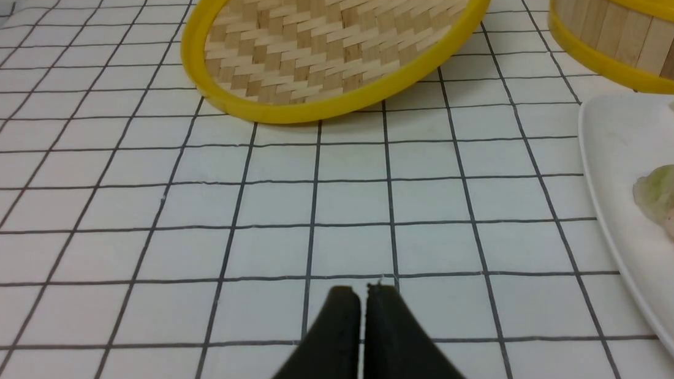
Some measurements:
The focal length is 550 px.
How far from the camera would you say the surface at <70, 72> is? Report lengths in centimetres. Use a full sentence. The camera sees the surface at <70, 72> at a depth of 48.3 centimetres.
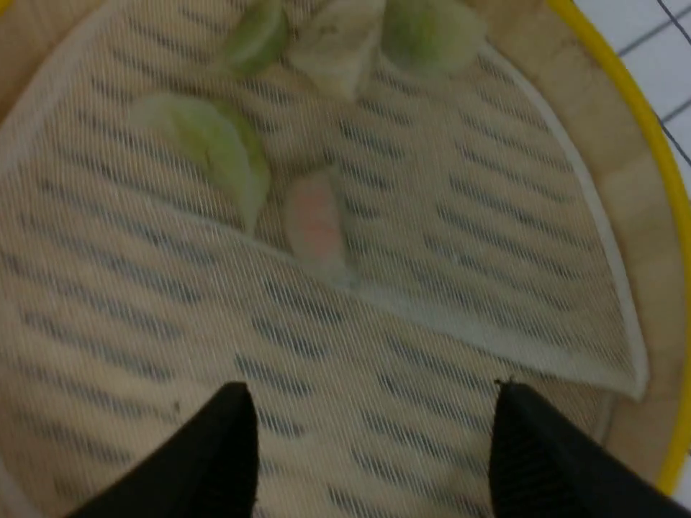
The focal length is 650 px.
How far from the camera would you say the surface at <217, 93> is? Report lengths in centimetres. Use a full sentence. The camera sees the surface at <217, 93> at a depth of 23.3 centimetres.
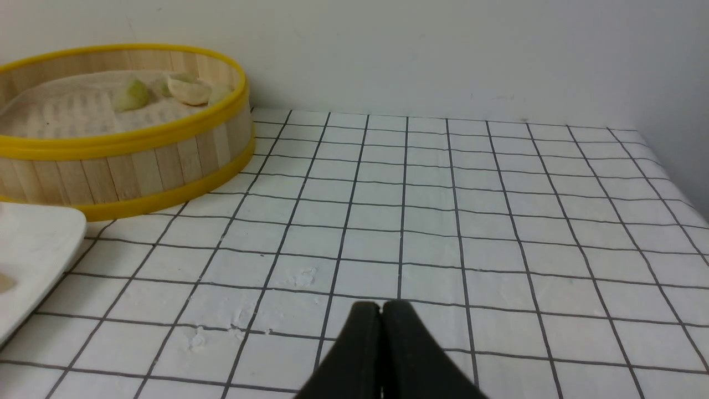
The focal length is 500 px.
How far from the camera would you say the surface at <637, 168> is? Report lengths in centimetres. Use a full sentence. The camera sees the surface at <637, 168> at a depth of 50.9 centimetres.
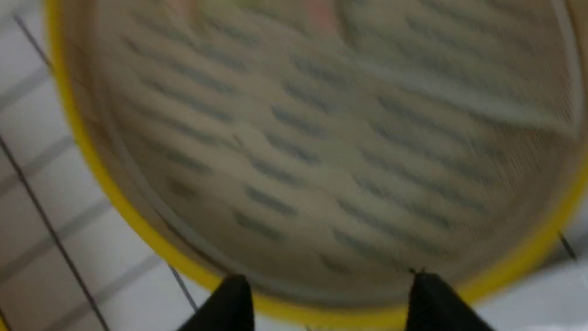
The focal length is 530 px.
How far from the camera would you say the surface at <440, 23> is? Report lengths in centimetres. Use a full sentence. The camera sees the surface at <440, 23> at a depth of 27.0 centimetres.
